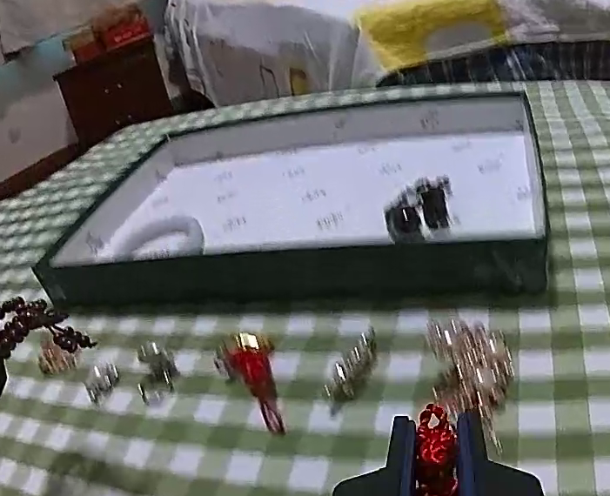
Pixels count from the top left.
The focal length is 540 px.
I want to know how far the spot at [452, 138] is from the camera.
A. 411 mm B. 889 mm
A
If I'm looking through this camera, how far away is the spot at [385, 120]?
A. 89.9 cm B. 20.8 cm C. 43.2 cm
C
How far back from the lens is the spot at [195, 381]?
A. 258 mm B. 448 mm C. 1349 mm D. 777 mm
A
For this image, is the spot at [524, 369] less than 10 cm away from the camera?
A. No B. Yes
A
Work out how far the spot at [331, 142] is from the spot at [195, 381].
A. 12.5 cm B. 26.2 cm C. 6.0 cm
B
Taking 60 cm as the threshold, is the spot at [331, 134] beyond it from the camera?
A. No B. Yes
A
